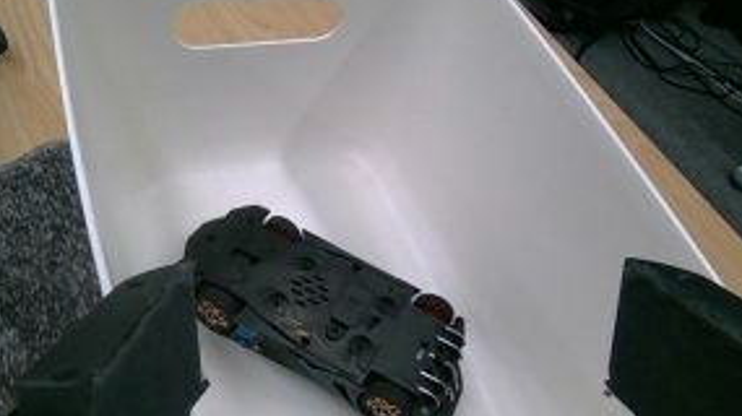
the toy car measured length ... 0.150 metres
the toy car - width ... 0.062 metres
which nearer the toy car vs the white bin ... the toy car
